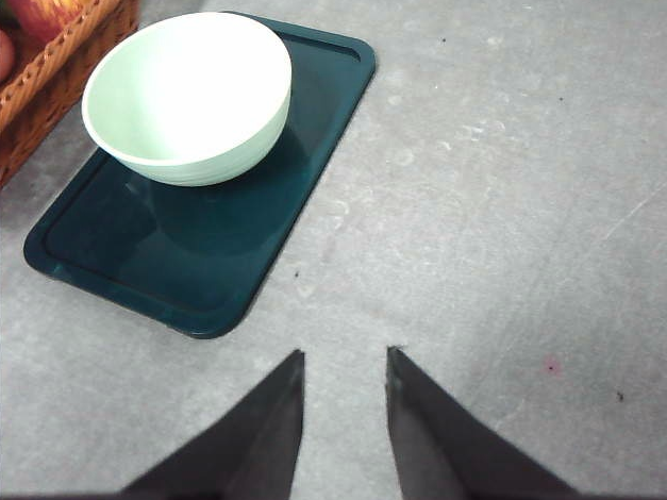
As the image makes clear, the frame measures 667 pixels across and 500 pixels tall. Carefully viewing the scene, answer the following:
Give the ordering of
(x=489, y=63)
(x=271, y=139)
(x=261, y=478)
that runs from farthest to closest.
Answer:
(x=489, y=63) > (x=271, y=139) > (x=261, y=478)

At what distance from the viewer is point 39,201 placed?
352 millimetres

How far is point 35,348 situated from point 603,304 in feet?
1.122

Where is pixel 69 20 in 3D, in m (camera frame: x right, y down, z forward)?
(-0.199, -0.174, 0.369)

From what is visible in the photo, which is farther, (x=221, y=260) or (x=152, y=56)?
(x=152, y=56)

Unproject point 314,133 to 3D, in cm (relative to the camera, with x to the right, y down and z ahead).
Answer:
(-1.4, -8.6, 35.7)

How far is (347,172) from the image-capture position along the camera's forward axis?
1.123 feet

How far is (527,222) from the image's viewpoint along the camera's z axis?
0.311m

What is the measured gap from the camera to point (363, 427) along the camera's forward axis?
26.1cm

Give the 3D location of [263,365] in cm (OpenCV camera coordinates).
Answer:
(-4.1, 6.7, 28.2)

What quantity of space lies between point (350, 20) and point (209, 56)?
137 millimetres

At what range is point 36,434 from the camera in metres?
0.274

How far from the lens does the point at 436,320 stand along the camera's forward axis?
285 mm

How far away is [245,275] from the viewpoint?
0.303 meters

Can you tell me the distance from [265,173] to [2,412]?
0.214 metres

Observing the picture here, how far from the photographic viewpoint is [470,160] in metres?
0.339

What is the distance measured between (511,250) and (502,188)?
0.156 ft

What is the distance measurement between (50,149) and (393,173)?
0.860 feet

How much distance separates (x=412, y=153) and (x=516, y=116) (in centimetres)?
8.4

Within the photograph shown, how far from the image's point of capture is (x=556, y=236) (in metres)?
0.305

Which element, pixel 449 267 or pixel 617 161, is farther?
pixel 617 161

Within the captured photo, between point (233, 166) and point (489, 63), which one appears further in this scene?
point (489, 63)

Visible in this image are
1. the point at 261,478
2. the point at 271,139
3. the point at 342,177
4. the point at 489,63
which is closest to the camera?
the point at 261,478
